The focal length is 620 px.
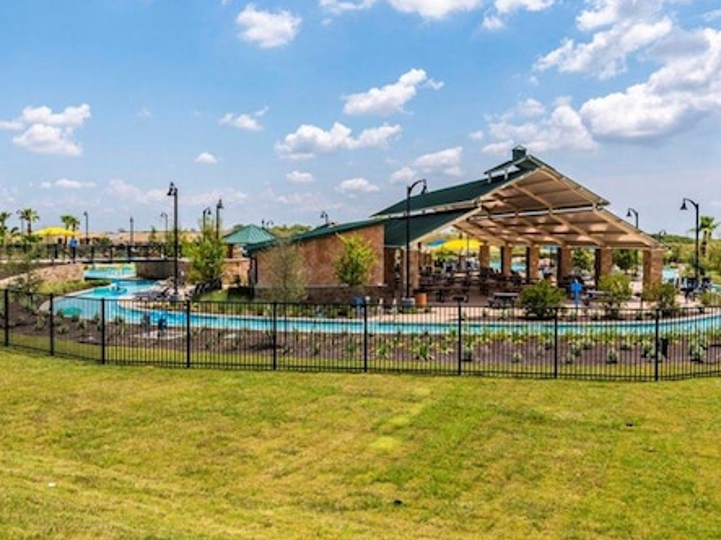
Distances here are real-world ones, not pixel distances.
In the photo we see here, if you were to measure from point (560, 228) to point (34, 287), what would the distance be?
2402 cm

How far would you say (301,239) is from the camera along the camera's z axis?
29.2 metres

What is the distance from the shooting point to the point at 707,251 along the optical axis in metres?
46.1

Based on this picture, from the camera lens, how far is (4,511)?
5985 millimetres

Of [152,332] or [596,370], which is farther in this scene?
[152,332]

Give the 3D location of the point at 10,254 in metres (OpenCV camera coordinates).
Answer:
(-21.50, -0.98, 40.78)

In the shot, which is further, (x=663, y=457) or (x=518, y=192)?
(x=518, y=192)

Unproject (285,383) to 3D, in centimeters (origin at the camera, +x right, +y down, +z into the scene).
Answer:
(-146, 226, 1271)

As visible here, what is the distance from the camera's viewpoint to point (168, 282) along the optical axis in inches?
1498

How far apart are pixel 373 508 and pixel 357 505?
0.20m

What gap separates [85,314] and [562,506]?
2185 centimetres

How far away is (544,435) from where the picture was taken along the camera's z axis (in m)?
9.32

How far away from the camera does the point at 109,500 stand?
700 cm

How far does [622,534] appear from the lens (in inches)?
252

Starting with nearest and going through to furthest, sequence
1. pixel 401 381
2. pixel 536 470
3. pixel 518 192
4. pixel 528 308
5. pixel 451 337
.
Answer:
pixel 536 470
pixel 401 381
pixel 451 337
pixel 528 308
pixel 518 192

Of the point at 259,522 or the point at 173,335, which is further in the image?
the point at 173,335

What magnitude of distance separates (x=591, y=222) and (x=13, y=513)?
2750cm

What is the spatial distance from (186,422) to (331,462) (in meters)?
2.93

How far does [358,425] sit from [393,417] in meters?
0.66

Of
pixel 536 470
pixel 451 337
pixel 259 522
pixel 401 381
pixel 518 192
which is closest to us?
pixel 259 522

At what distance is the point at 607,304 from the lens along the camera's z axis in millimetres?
22736

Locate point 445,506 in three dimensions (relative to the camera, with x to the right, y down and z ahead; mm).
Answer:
(986, 2724, 7189)

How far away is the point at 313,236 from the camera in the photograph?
1145 inches
